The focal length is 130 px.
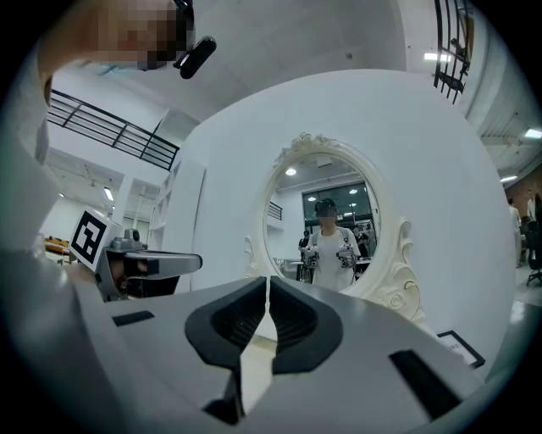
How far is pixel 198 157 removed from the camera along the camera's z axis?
1.441m

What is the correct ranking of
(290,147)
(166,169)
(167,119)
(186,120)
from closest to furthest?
(290,147) < (166,169) < (167,119) < (186,120)

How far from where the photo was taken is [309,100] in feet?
2.003

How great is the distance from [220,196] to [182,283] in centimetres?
76.0

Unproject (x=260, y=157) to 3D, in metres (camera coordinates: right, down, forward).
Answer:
(-0.068, -0.340, 0.719)

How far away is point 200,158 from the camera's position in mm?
1382

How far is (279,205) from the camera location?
588 millimetres

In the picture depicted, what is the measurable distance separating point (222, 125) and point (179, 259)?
1.666 metres

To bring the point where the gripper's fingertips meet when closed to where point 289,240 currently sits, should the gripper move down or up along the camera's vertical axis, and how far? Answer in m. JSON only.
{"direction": "down", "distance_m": 0.055}

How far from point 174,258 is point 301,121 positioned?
78.7 centimetres

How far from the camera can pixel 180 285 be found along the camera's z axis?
0.804m

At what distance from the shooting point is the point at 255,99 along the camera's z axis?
3.390 feet

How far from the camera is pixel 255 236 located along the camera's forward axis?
1.827 feet

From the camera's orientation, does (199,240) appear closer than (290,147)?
No

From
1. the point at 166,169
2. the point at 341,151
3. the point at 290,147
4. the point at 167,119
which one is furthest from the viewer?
the point at 167,119

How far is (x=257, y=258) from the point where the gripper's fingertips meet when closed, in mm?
439

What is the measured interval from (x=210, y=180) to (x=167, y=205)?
482mm

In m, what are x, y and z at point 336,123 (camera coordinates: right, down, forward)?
(0.300, -0.423, 0.481)

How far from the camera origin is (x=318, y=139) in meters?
0.474

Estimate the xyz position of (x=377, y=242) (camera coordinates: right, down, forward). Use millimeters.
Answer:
(336, 88, 335)

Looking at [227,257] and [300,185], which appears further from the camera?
[227,257]

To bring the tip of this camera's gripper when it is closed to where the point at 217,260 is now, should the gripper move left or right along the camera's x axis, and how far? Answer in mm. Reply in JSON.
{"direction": "left", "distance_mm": 332}

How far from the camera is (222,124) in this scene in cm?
131.8

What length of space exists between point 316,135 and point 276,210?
0.383 metres

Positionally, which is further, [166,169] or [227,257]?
[166,169]

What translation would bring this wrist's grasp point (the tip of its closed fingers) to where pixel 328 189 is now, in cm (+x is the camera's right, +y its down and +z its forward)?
(23.4, -15.4, 37.8)

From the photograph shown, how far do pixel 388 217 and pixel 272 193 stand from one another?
1.566ft
